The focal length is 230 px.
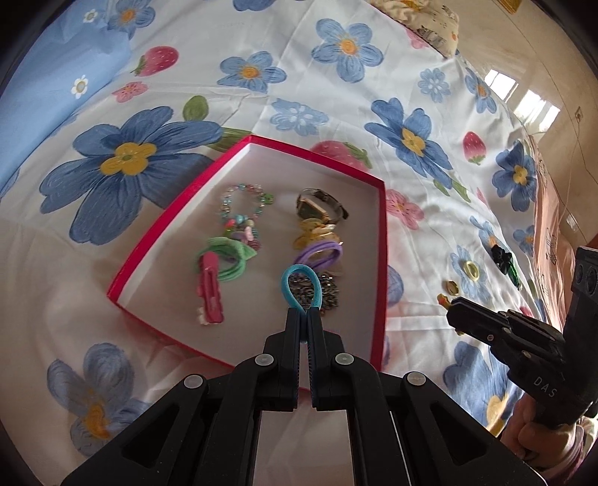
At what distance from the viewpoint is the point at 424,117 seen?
0.494 m

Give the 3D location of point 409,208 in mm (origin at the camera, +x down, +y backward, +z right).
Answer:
(-78, -344, 174)

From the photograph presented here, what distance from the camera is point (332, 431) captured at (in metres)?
0.127

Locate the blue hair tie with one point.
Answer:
(299, 286)

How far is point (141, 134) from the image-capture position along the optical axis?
0.249 m

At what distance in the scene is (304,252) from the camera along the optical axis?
7.85 inches

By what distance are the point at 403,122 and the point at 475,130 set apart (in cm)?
29.6

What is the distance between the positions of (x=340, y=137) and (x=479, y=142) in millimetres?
547

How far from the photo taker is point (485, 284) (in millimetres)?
308

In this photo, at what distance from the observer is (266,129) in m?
0.359

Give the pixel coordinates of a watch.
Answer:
(321,203)

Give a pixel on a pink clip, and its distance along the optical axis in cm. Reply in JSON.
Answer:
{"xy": [209, 288], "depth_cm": 17.3}

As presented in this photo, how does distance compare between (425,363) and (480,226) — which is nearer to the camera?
(425,363)

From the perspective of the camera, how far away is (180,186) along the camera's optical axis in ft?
0.741

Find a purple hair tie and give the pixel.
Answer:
(320, 254)

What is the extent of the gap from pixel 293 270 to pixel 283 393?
0.086 m

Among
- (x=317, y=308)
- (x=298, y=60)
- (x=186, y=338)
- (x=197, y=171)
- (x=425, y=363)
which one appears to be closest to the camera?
(x=317, y=308)

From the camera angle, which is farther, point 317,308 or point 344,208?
point 344,208

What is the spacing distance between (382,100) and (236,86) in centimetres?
35.0

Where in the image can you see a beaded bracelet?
(243, 209)

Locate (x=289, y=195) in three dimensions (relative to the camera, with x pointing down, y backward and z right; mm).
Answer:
(-75, -277, -17)

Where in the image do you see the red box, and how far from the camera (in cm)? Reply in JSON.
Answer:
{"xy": [381, 239], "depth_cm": 24.4}

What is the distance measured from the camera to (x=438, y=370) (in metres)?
0.181
